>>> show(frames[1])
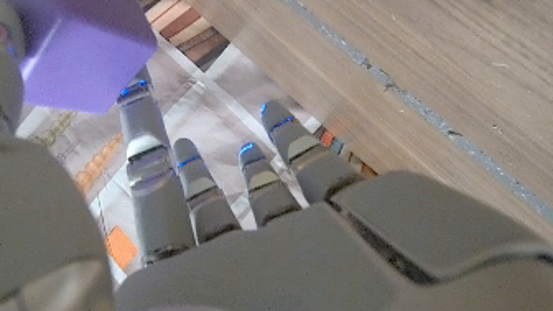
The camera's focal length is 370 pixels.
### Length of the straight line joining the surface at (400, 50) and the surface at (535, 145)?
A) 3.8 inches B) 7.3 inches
A

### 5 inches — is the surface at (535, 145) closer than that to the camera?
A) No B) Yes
A

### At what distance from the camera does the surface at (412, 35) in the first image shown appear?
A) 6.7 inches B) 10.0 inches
B

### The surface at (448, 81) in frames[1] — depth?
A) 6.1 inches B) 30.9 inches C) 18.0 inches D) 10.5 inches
D

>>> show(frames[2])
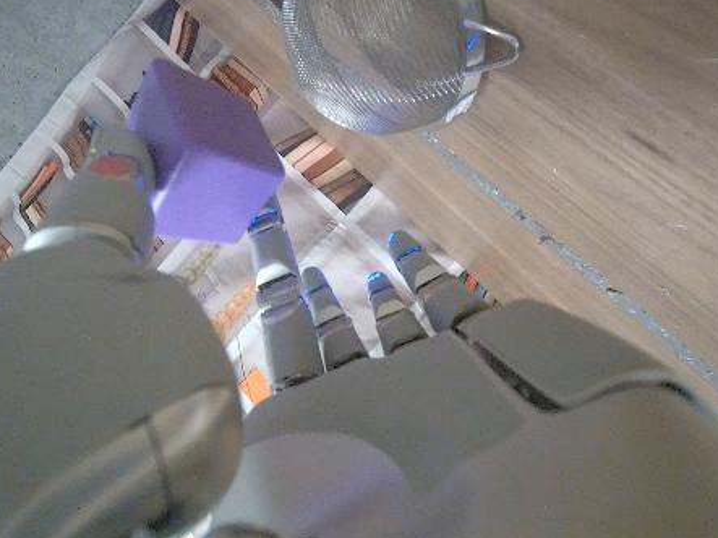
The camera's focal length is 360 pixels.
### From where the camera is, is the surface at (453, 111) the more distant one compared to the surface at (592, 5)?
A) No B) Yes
B

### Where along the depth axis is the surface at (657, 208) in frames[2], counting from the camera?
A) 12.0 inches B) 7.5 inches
B

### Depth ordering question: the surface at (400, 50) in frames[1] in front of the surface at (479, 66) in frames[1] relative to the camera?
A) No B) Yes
A

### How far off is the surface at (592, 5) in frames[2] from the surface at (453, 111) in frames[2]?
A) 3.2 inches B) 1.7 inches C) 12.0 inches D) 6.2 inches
A

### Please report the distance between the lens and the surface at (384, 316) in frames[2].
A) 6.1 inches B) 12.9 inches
A

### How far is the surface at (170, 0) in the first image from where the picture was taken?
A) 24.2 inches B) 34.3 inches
A

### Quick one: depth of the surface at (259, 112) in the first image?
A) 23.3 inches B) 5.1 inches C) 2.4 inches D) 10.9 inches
A

